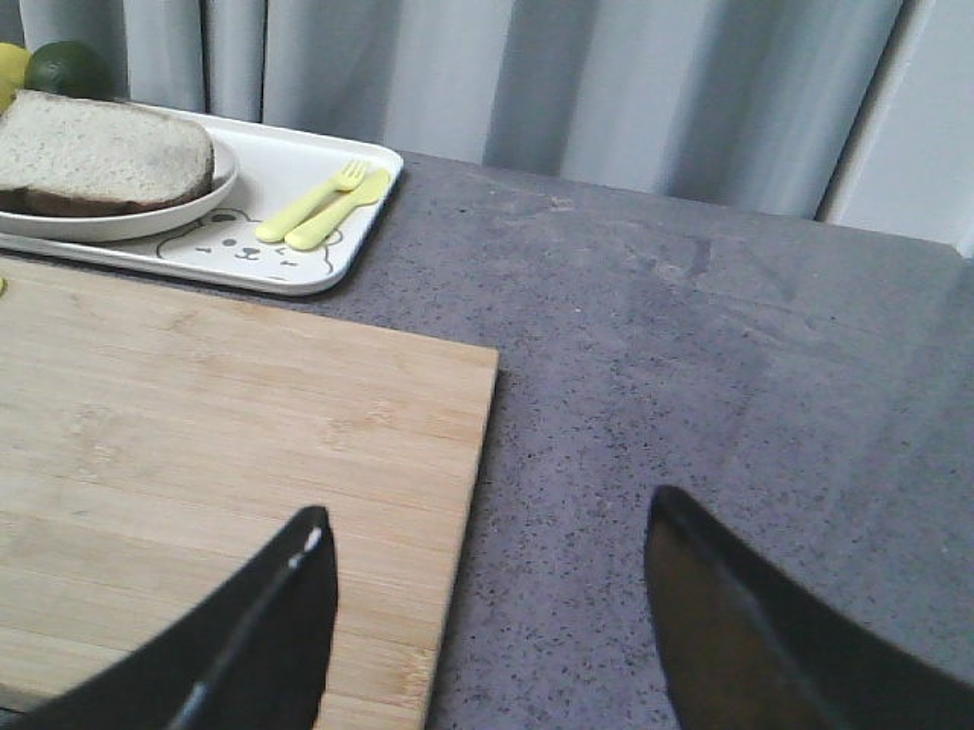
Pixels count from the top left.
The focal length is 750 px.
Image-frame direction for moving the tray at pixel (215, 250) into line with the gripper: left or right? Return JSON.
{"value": "right"}

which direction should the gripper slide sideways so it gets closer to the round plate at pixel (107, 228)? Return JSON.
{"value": "left"}

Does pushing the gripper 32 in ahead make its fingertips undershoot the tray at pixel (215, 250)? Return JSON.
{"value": false}

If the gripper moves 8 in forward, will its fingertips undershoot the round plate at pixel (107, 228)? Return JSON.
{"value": true}

